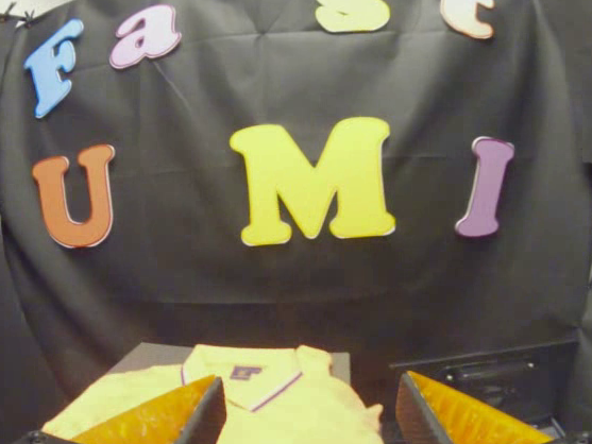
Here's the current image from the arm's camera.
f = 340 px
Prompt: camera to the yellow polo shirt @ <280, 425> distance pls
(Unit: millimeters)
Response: 303

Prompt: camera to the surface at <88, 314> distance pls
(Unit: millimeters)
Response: 887

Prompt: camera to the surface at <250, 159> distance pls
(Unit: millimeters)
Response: 787

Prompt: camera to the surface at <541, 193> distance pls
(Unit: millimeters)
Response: 751

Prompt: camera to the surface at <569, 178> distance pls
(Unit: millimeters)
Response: 713

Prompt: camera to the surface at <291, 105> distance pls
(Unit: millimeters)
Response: 765

